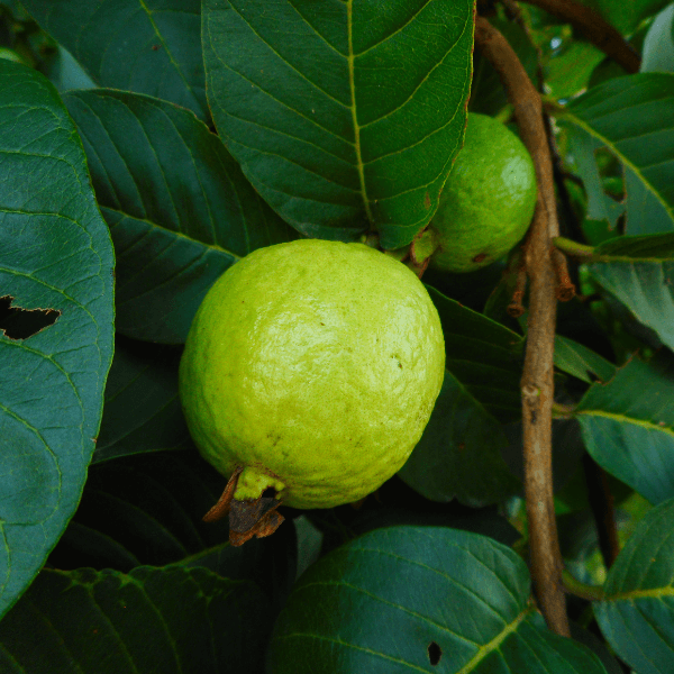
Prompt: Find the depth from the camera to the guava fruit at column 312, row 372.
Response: 20.1 centimeters.

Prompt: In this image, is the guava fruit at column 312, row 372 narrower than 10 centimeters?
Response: Yes.

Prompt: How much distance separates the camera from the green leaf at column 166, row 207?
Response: 24.6 centimeters.

